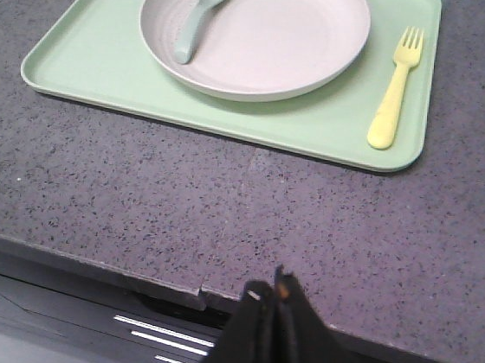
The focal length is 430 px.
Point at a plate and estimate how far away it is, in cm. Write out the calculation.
Location: (266, 49)
Edges: (150, 50), (360, 50)
Size in the image = 360 - 150 = 210 px
Actual size ≈ 19.5 cm
Distance = focal length · actual size / size in the image = 430 · 19.5 / 210 = 39.9 cm
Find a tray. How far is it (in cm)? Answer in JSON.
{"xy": [91, 59], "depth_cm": 42.4}
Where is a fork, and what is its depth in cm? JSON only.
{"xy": [382, 130], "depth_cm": 36.7}
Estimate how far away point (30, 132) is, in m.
0.377
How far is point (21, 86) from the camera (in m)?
0.407
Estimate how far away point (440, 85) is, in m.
0.410
